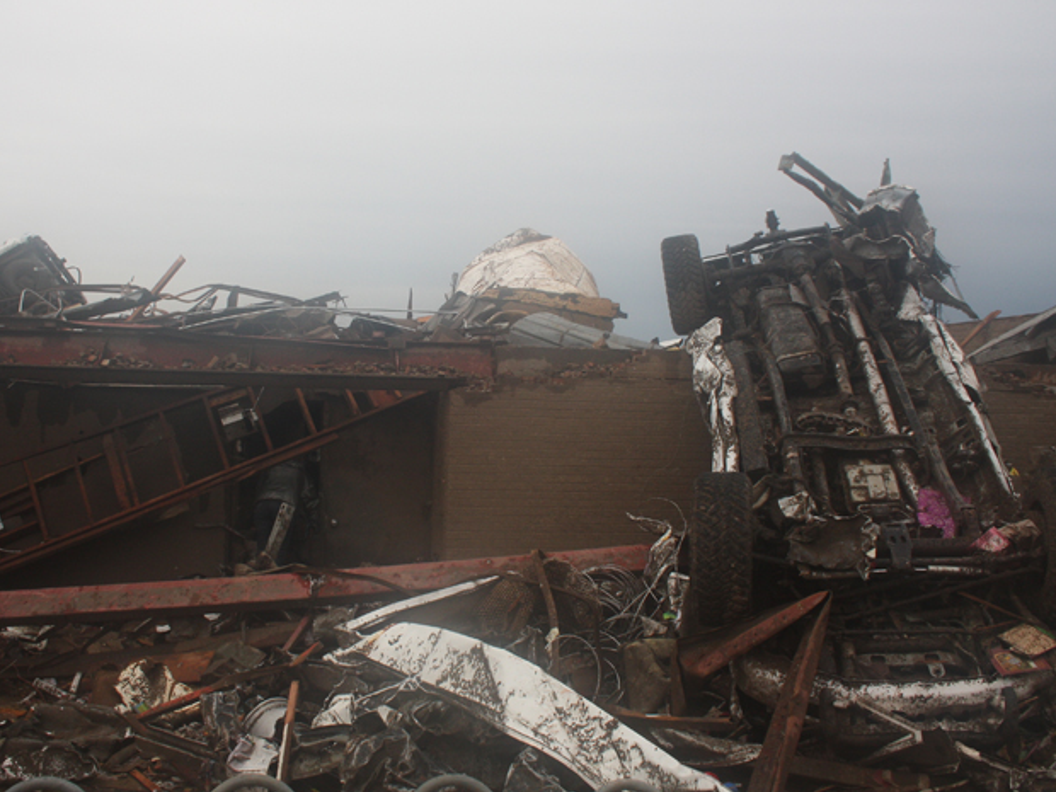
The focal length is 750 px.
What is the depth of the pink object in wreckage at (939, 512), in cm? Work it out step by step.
Opposite edges: (925, 486), (946, 538)
Physical size ~ 35.0 cm
Apparent size = sqrt((946 - 925)**2 + (538 - 486)**2) = 56 px
Depth = focal length * physical size / apparent size = 750 * 35.0 / 56 = 468.8 cm
